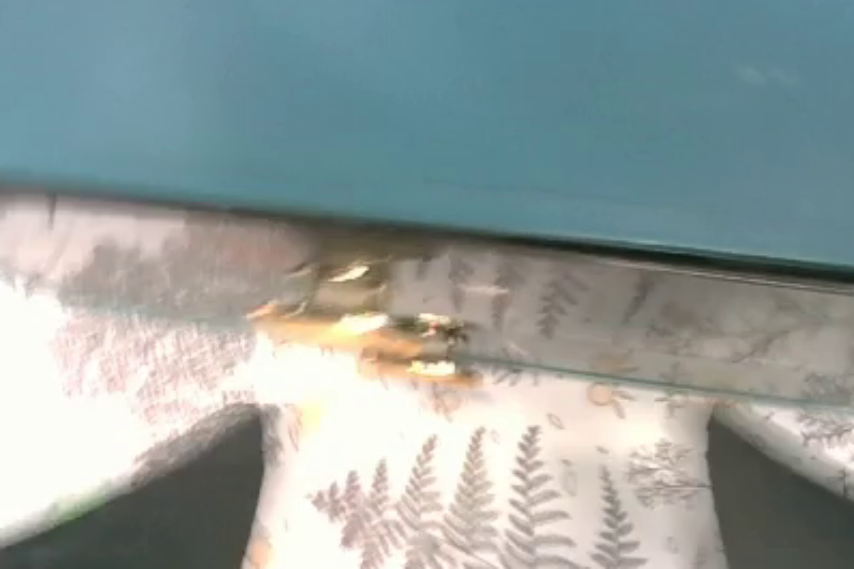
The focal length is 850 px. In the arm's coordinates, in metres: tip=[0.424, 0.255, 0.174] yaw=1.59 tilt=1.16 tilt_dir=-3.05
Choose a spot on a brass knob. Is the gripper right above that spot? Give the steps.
Brass knob: pixel (367, 327)
Spot straight below the gripper: (564, 489)
Error right in the image ≈ -0.032 m
Error up in the image ≈ 0.027 m
Image right, in the arm's axes = (cos(yaw), sin(yaw)) = (cos(1.59), sin(1.59)) = (-0.019, 1.000)
Image up, in the arm's axes = (-sin(yaw), cos(yaw)) = (-1.000, -0.019)
Move = error right * image right + error up * image up = -0.032 * (-0.019, 1.000) + 0.027 * (-1.000, -0.019) = (-0.026, -0.033) m
Target = tip + move = (0.424, 0.255) + (-0.026, -0.033) = (0.398, 0.222) m
Distance to move = sqrt((-0.026)^2 + (-0.033)^2) = 0.042 m
Lined up (within 0.02 m)? 0.042 >= 0.02, so no
